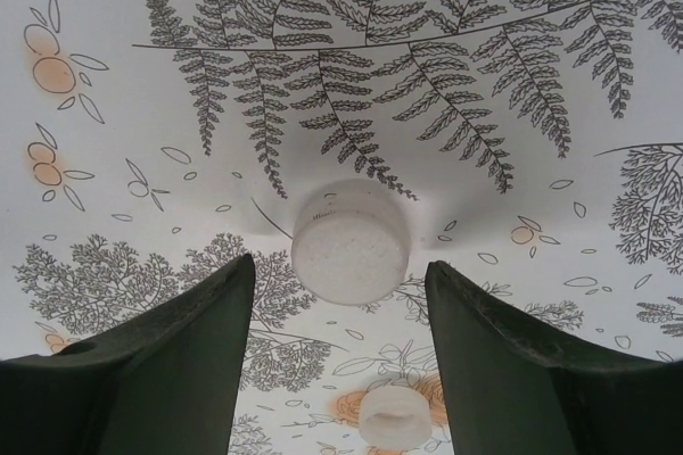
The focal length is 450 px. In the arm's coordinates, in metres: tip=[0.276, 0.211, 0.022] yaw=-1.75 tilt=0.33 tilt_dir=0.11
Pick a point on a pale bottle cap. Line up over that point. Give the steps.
Pale bottle cap: pixel (351, 241)
Spot straight below the gripper: (339, 268)
Offset right in the picture ~ 0.004 m
Offset up in the picture ~ 0.013 m
Picture right, in the arm's axes = (cos(yaw), sin(yaw)) = (cos(-1.75), sin(-1.75)) = (-0.178, -0.984)
Picture up, in the arm's axes = (-sin(yaw), cos(yaw)) = (0.984, -0.178)
Move = offset right * picture right + offset up * picture up = 0.004 * (-0.178, -0.984) + 0.013 * (0.984, -0.178) = (0.012, -0.006) m
Goal = tip + move = (0.276, 0.211) + (0.012, -0.006) = (0.288, 0.205) m
Distance to move = sqrt(0.012**2 + (-0.006)**2) = 0.013 m
Lined up before moving (within 0.02 m)? 0.013 < 0.02, so yes
